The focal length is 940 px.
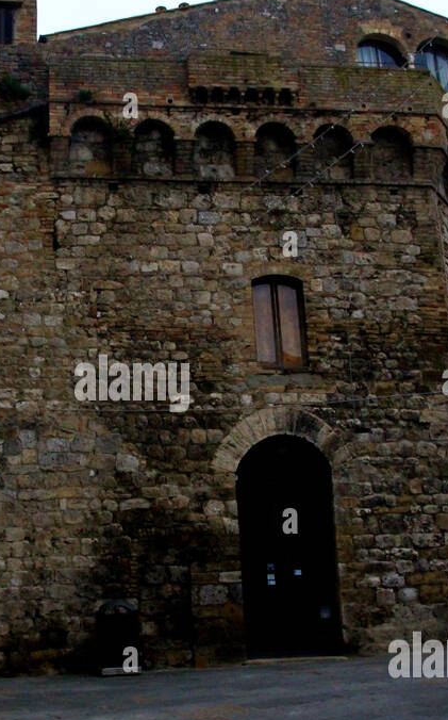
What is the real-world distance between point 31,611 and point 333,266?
6.53 meters

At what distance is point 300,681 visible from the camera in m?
10.1

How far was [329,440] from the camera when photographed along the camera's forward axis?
43.1 ft

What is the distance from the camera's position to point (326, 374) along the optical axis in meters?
13.5

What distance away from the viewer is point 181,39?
19600 millimetres

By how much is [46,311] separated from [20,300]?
1.23ft

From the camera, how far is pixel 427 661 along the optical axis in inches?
448

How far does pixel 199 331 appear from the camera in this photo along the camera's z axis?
13193mm

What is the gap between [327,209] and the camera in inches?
563

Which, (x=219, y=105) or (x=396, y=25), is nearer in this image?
(x=219, y=105)

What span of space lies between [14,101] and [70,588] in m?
6.93

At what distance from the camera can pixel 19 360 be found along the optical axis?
40.7 feet

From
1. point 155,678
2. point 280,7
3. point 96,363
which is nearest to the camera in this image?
point 155,678

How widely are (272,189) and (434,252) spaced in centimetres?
263

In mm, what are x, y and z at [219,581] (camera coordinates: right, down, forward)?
(-54, 2889, 12185)

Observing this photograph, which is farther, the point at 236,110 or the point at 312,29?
the point at 312,29

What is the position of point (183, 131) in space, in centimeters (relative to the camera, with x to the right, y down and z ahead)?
(-60, -326, 1382)

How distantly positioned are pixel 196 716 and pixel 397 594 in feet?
17.7

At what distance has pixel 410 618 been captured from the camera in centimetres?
1262

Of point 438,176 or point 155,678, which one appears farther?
point 438,176

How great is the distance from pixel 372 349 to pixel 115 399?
383cm

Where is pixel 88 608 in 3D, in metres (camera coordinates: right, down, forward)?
(-1.71, 3.15, 11.64)

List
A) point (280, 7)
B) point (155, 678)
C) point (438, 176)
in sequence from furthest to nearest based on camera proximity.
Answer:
1. point (280, 7)
2. point (438, 176)
3. point (155, 678)
